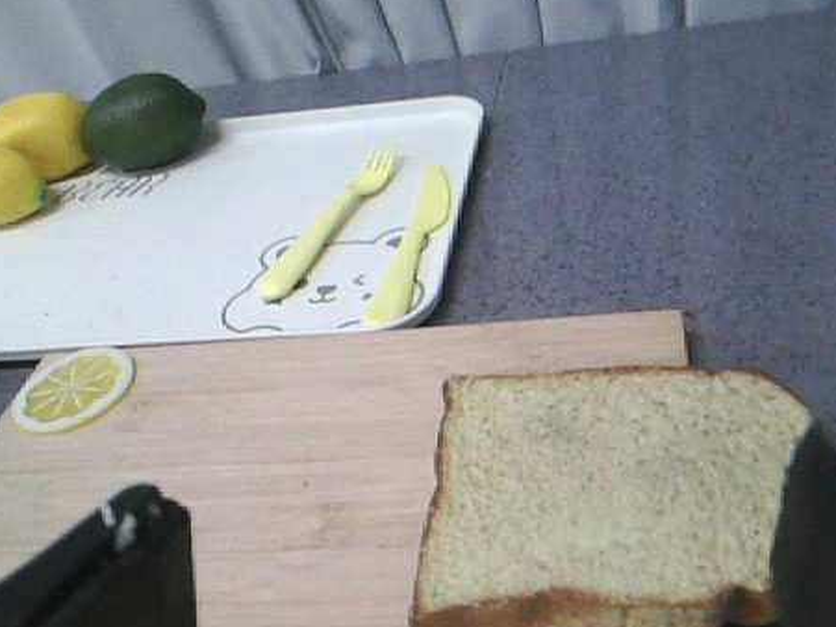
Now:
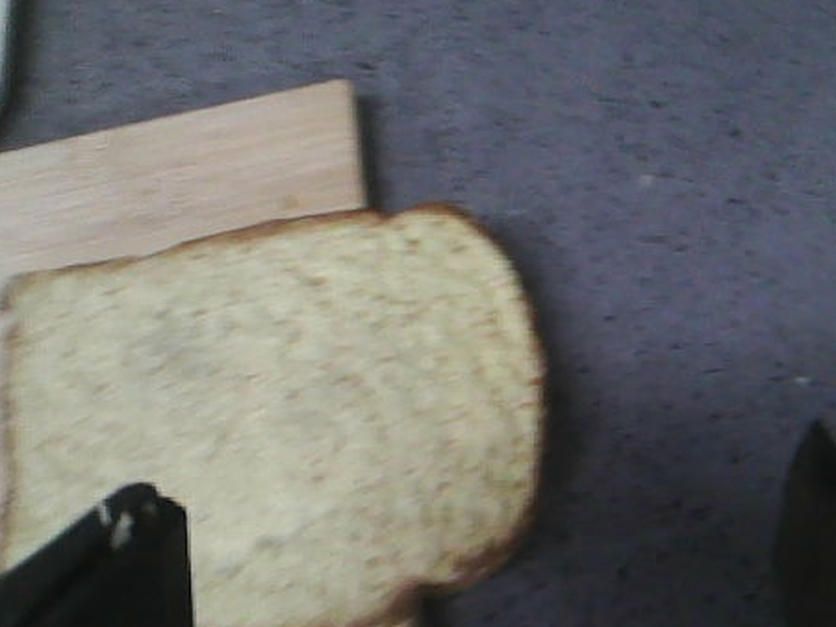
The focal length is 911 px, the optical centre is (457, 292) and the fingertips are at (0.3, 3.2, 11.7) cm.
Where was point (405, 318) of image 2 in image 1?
[727, 431]
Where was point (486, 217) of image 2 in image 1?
[789, 385]
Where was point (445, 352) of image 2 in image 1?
[758, 454]
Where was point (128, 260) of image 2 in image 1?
[529, 376]
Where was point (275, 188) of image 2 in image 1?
[625, 360]
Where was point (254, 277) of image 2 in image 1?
[617, 395]
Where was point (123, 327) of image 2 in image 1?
[523, 411]
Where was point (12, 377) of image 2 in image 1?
[446, 427]
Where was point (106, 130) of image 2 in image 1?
[508, 322]
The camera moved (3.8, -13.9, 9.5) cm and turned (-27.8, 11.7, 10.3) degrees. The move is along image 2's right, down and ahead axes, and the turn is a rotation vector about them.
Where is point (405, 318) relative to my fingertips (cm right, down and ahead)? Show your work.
Same point in image 1: (727, 431)
Lens distortion: small
Corrected for the turn = (727, 431) rotated by (27.8, -11.7, -10.3) degrees = (520, -55)
Disparity in y = -55 − 318 = -373 px
Pixels from centre = -55 − 292 = -347 px
Depth = (focal length × move down − pixels from centre × move ahead) ÷ disparity = (911 × (-13.9) − (-347) × 9.5) ÷ (-373) = (-12662.9 − (-3296.5)) ÷ (-373) = -9366.4 ÷ (-373) = 25.1 cm
Right of the camera = (x − centre x) × depth ÷ focal length = (405 − 457) × 25.1 ÷ 911 = -1.4 cm
Down from the camera = (y − centre y) × depth ÷ focal length = (318 − 292) × 25.1 ÷ 911 = 0.7 cm
From the fingertips = (right, down, depth) − fingertips = (-1.4, 0.7, 25.1) − (0.3, 3.2, 11.7) = (-1.7, -2.5, 13.4) cm
Is that point where the fingertips would close? no
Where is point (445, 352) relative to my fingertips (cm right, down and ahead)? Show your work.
Same point in image 1: (758, 454)
Lens distortion: small
Corrected for the turn = (758, 454) rotated by (27.8, -11.7, -10.3) degrees = (552, -36)
Disparity in y = -36 − 352 = -388 px
Pixels from centre = -36 − 292 = -328 px
Depth = (focal length × move down − pixels from centre × move ahead) ÷ disparity = (911 × (-13.9) − (-328) × 9.5) ÷ (-388) = (-12662.9 − (-3116)) ÷ (-388) = -9546.9 ÷ (-388) = 24.6 cm
Right of the camera = (x − centre x) × depth ÷ focal length = (445 − 457) × 24.6 ÷ 911 = -0.3 cm
Down from the camera = (y − centre y) × depth ÷ focal length = (352 − 292) × 24.6 ÷ 911 = 1.6 cm
From the fingertips = (right, down, depth) − fingertips = (-0.3, 1.6, 24.6) − (0.3, 3.2, 11.7) = (-0.6, -1.6, 12.9) cm
Is that point where the fingertips would close? no
